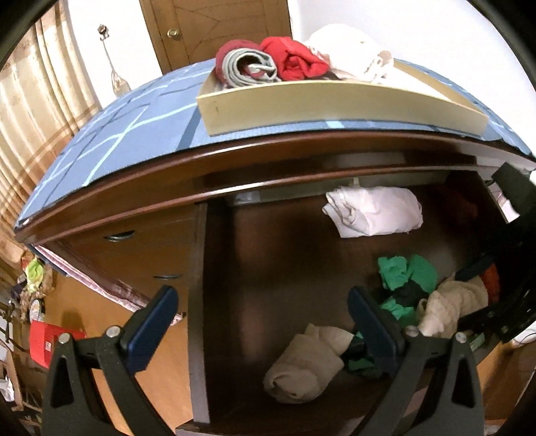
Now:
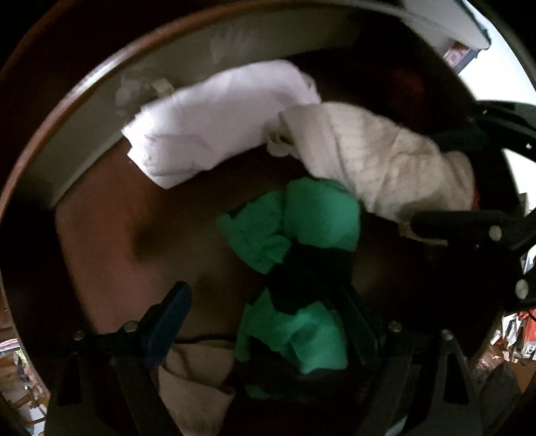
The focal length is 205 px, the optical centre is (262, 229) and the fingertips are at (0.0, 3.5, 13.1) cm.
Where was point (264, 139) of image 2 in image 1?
[395, 230]
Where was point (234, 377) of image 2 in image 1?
[346, 353]
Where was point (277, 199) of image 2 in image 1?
[405, 259]
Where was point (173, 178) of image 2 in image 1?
[350, 232]
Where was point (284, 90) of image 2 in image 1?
[408, 207]
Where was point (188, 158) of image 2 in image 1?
[364, 225]
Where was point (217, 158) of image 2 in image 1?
[374, 232]
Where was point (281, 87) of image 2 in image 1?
[407, 205]
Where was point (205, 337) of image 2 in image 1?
[339, 326]
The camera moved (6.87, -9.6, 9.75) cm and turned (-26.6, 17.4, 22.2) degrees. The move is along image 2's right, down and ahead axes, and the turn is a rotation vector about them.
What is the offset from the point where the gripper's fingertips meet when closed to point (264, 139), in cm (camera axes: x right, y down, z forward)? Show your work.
Match in image 1: (395, 230)
Lens distortion: too large to triangulate
Depth by eye ≈ 13.0 cm
Right of the camera ≈ 0.1 cm
Down from the camera ≈ -6.1 cm
Offset = (right, down, depth) - fingertips = (0.1, -6.1, 13.0) - (0.0, 3.5, 13.1) = (0.1, -9.6, -0.1) cm
Between the fingers? no
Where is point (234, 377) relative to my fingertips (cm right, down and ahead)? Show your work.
Match in image 1: (346, 353)
Lens distortion: noticeable, but triangulation still works here
With the camera's turn undone = (346, 353) rotated by (26.6, -17.4, -22.2) degrees = (290, 221)
Disparity in y = 221 - 377 = -156 px
Pixels from centre = 221 - 229 = -8 px
Depth = (focal length · move down - pixels from centre · move ahead) / disparity = (205 · (-9.6) - (-8) · 9.75) / (-156) = (-1968 - (-78)) / (-156) = -1890 / (-156) = 12.1 cm
Right of the camera ≈ -2.0 cm
Down from the camera ≈ 10.8 cm
Offset = (right, down, depth) - fingertips = (-2.0, 10.8, 12.1) - (0.0, 3.5, 13.1) = (-2.0, 7.3, -1.0) cm
Between the fingers? no
